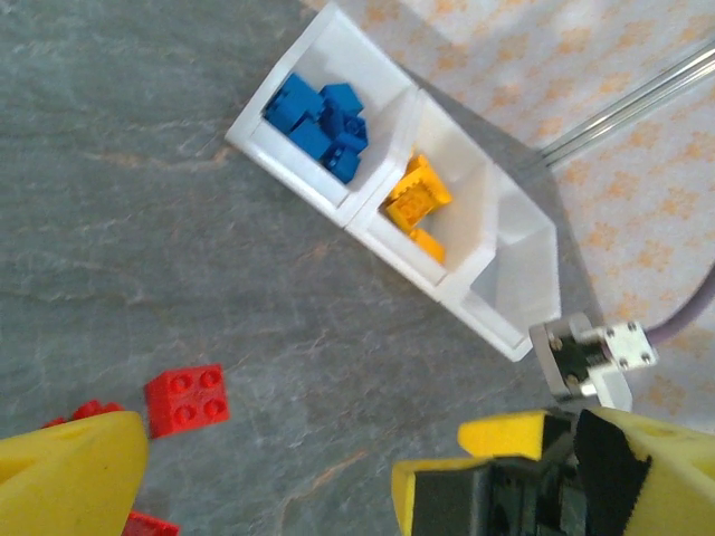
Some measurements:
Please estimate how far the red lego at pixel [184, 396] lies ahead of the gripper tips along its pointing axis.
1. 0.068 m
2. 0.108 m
2.
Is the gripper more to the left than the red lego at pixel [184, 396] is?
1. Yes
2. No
2.
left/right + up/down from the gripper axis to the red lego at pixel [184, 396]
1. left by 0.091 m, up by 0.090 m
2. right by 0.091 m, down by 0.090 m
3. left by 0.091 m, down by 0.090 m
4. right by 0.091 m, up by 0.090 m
3.
